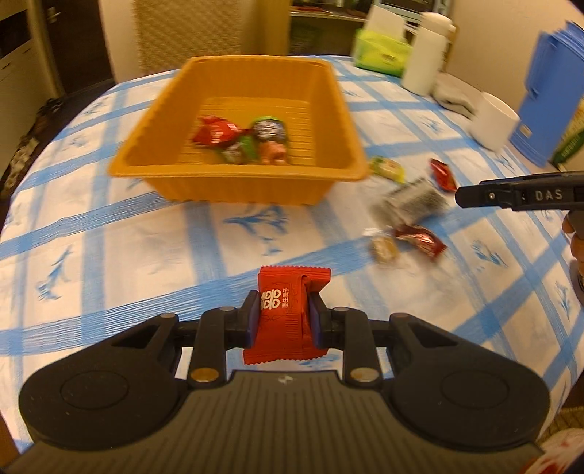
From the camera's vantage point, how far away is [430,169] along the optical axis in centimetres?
31.7

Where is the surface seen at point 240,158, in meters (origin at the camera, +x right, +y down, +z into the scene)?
(-0.047, -0.075, 0.276)

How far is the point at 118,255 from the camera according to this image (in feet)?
0.71

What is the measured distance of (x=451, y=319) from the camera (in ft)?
0.66

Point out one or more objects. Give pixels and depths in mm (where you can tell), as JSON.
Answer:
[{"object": "blue jug", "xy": [551, 95]}, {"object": "orange tray", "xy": [234, 171], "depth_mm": 190}, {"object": "red snack packet", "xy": [287, 315], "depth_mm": 134}, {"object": "small tan candy", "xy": [383, 248], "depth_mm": 225}]

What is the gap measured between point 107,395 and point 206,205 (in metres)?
0.22

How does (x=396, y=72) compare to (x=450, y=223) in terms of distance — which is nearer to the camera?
(x=450, y=223)

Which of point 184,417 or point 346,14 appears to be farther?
point 346,14

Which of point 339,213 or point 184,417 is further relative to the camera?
point 339,213

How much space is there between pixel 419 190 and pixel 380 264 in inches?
3.67

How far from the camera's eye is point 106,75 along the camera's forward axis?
200.9 centimetres

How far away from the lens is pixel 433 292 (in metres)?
0.21

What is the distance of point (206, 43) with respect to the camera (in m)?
0.88

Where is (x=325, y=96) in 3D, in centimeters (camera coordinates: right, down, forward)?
(5.0, -16.8, 31.1)

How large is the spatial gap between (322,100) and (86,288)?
0.34 m

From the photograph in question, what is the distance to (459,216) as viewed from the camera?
272 mm

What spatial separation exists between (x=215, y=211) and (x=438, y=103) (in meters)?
0.50

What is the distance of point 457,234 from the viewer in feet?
0.84
